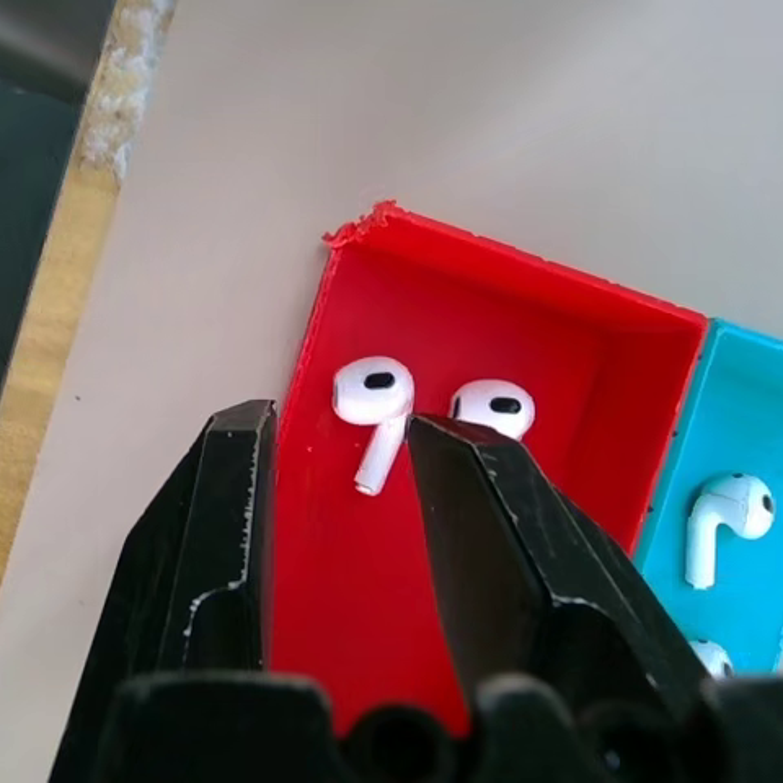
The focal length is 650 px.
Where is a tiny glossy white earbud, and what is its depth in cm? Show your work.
Location: (496, 403)
Edge pixels: (458, 391), (533, 418)
Apparent size = √((533 − 458)² + (418 − 391)²) = 80 px
Real size ≈ 1.8 cm
Distance from the camera = focal length × real size ÷ apparent size = 650 × 1.8 ÷ 80 = 14.6 cm
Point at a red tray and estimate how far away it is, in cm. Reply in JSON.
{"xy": [460, 305], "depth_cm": 16.0}
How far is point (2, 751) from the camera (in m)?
0.153
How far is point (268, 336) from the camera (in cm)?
15.7
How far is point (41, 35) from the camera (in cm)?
30.4
